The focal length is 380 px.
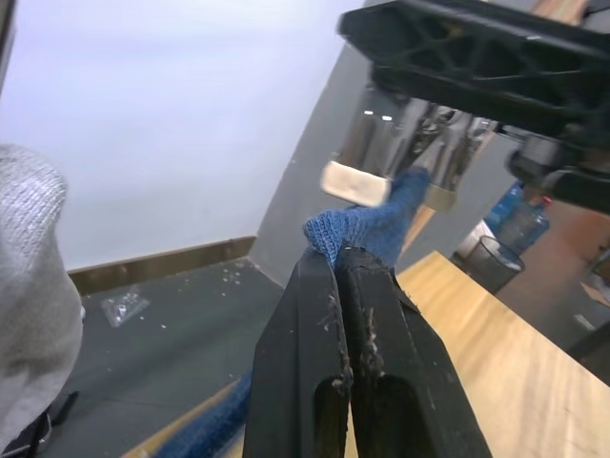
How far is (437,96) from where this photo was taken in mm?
98

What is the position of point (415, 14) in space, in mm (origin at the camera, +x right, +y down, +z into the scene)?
(27, -52, 89)

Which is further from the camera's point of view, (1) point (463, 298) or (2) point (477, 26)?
(1) point (463, 298)

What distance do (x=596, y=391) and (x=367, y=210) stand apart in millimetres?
556

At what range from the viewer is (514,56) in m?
0.086

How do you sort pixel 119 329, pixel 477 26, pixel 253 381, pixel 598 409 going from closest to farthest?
pixel 253 381 < pixel 477 26 < pixel 598 409 < pixel 119 329

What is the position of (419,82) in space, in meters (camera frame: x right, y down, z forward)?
(0.031, -0.039, 0.098)

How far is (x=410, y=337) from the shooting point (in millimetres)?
63

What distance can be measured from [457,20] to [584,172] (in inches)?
2.04

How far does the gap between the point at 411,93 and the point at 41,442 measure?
0.948 m

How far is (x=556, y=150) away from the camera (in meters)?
0.098

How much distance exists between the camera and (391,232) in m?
0.122

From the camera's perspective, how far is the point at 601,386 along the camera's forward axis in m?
0.493

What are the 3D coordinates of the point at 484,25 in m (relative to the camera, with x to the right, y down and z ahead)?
(0.043, -0.048, 0.087)

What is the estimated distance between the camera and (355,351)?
0.065 m

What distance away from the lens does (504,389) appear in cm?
41.0

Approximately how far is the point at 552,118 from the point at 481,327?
461mm

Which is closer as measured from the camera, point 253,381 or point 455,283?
point 253,381

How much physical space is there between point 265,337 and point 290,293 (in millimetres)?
12

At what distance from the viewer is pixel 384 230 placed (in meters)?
0.117

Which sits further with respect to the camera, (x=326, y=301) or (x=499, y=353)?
(x=499, y=353)

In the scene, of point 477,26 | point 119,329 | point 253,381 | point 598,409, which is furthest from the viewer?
point 119,329

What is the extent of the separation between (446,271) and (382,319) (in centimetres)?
54.5
